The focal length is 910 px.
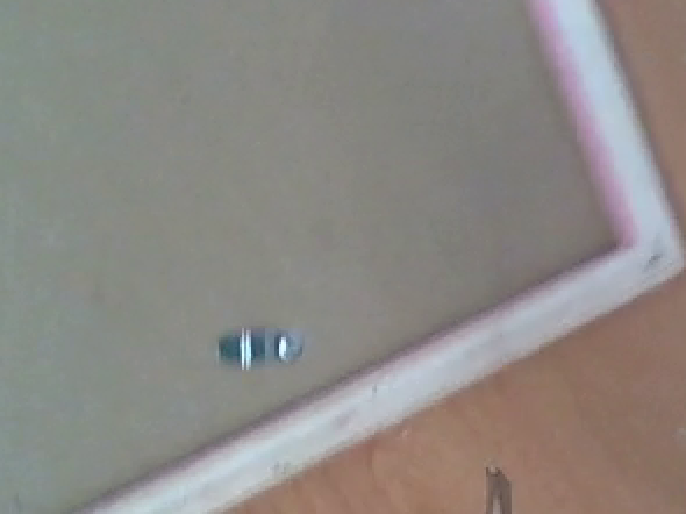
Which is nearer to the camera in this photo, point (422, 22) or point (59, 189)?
point (59, 189)

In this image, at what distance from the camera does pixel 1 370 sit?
24.8 cm

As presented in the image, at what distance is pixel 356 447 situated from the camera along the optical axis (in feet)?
0.884

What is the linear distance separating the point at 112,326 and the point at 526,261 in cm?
12.4

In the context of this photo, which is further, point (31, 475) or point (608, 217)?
point (608, 217)

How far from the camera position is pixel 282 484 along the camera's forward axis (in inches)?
10.37

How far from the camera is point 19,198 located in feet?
0.827

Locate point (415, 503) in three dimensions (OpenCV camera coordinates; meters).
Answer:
(0.022, 0.075, 0.273)

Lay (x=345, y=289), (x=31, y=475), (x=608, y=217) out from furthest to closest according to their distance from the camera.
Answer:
1. (x=608, y=217)
2. (x=345, y=289)
3. (x=31, y=475)

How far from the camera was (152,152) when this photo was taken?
26.1cm

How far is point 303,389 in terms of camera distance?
26.6cm

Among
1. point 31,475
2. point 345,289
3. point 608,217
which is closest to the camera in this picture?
point 31,475

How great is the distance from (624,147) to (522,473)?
11.2 centimetres

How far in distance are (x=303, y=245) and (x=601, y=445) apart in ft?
0.385

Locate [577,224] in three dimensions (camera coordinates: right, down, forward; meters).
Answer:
(0.076, -0.011, 0.291)

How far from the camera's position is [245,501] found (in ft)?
0.854

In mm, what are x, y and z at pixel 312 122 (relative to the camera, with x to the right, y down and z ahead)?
(-8, -38, 271)

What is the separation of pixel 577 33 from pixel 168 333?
0.157 m

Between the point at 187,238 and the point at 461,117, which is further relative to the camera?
the point at 461,117

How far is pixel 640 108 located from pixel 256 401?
158mm

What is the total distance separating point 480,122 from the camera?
0.284 metres

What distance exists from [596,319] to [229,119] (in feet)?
0.425

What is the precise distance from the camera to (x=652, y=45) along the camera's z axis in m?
0.302
